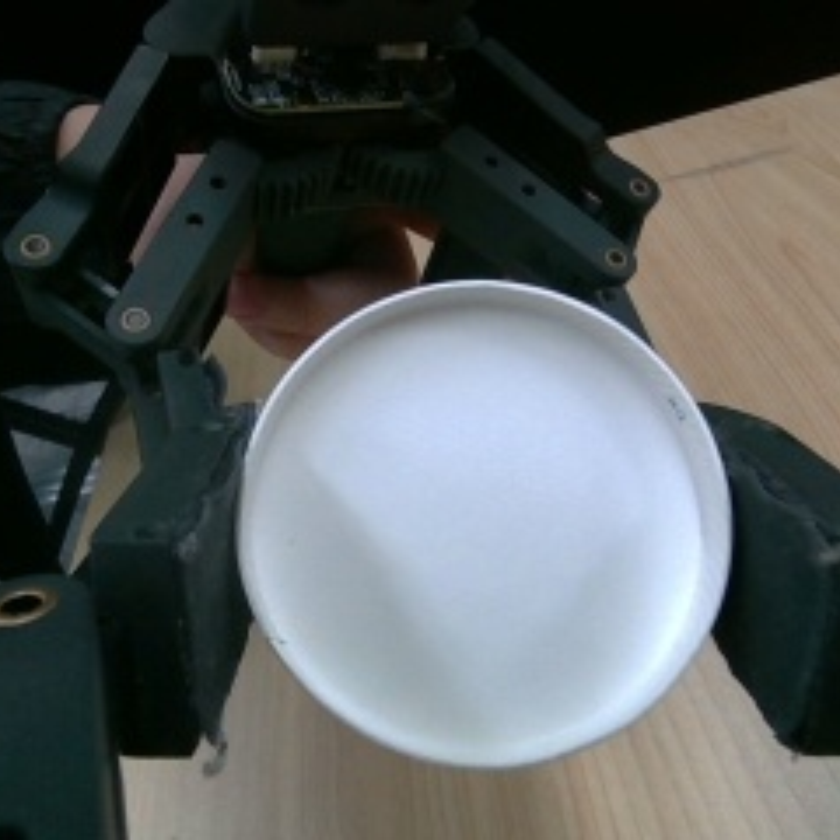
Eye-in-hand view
> camera to the paper cup distance pls
Roughly is fine. Don't use digits.
eight centimetres
> How wide must the gripper open to fit around the paper cup? Roughly is fine. Don't use digits.
five centimetres
